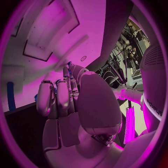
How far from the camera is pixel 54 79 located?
0.494 feet

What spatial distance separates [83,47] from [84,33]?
0.034 metres

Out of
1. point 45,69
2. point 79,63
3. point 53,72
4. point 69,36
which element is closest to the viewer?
point 69,36

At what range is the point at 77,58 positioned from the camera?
14.0 cm

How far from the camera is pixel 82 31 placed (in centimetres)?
7.3

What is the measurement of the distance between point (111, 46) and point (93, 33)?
0.625 ft

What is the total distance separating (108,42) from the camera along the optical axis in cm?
15.7

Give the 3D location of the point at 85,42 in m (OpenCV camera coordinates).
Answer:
(0.007, -0.083, 0.100)

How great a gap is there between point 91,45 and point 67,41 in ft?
0.273

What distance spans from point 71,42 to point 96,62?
251 mm

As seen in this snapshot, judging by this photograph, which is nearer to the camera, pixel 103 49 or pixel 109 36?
pixel 109 36

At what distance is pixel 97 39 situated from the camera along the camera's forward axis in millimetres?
116

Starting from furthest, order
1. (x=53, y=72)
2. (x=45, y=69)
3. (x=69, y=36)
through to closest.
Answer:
(x=53, y=72)
(x=45, y=69)
(x=69, y=36)

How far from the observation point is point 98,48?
167mm

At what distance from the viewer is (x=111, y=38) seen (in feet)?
0.463

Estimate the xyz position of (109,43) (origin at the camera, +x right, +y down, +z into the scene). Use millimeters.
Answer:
(126, -152, 168)

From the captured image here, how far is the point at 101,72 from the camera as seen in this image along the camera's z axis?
125.5 centimetres

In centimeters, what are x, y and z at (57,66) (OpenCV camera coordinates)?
(-6.7, -3.6, 11.4)

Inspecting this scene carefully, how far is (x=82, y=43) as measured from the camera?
0.313 feet

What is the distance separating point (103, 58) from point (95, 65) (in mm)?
73

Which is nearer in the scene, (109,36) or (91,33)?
(91,33)

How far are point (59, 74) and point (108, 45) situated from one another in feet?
0.792
